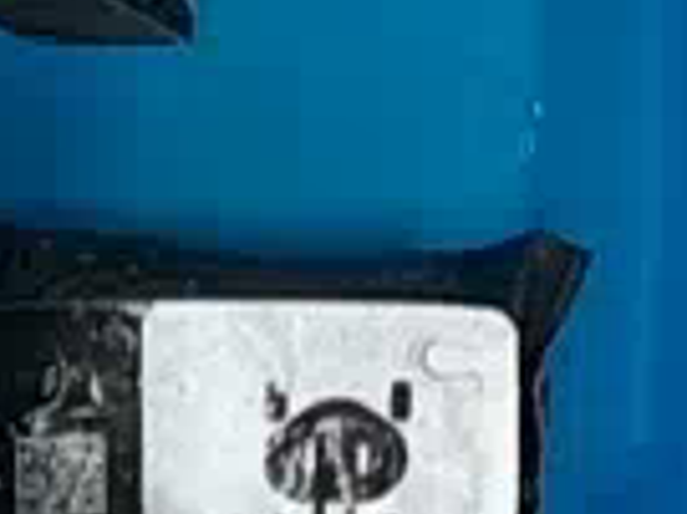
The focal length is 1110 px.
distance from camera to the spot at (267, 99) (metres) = 0.234
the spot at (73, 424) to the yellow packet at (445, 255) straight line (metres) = Not visible.
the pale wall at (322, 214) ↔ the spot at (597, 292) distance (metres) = Not visible.
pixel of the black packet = (328, 363)
